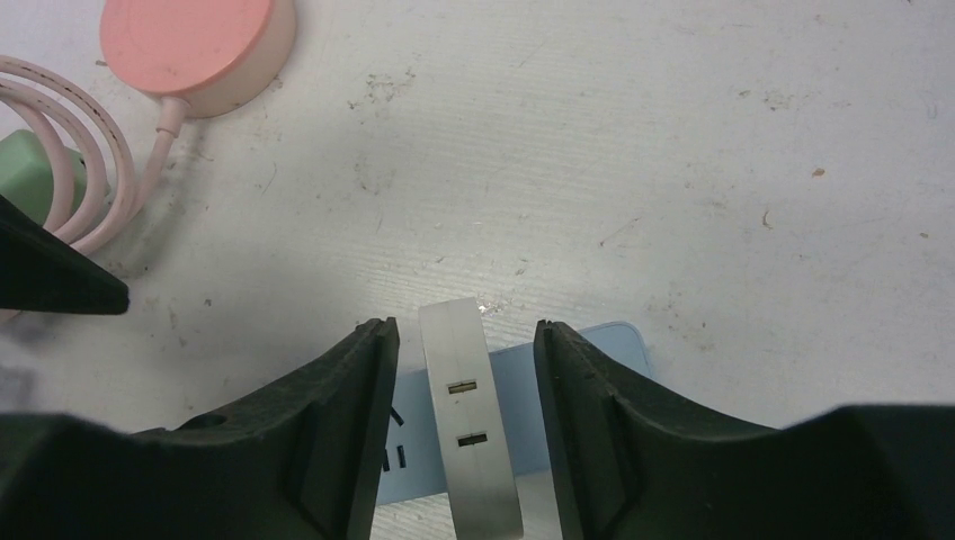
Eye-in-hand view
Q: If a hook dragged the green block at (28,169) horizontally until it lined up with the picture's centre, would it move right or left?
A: Right
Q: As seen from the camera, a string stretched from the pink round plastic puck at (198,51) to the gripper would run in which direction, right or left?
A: Right
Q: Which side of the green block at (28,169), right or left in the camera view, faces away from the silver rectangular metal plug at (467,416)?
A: Left
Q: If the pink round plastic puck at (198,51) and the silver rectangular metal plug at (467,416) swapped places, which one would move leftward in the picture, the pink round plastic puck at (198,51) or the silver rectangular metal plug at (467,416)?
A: The silver rectangular metal plug
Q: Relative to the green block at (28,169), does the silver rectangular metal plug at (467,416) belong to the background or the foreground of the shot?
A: The foreground
